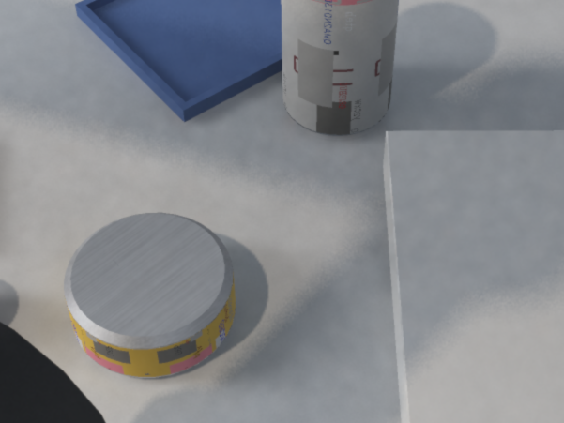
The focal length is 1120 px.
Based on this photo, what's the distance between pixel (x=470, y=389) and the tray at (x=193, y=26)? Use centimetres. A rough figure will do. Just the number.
33
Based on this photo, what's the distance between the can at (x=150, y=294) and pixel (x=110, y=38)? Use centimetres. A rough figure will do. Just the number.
22
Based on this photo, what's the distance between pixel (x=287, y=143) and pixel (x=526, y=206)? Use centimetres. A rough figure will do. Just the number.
15
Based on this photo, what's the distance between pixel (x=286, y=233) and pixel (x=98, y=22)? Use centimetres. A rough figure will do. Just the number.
21
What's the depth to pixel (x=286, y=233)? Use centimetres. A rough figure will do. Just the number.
62
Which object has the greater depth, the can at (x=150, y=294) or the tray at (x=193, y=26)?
tray
